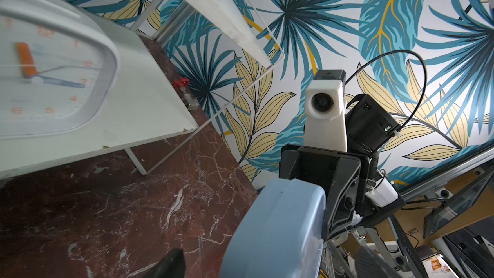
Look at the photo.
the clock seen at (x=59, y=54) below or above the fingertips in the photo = above
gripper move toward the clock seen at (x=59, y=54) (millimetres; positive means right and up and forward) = (-144, +83, +80)
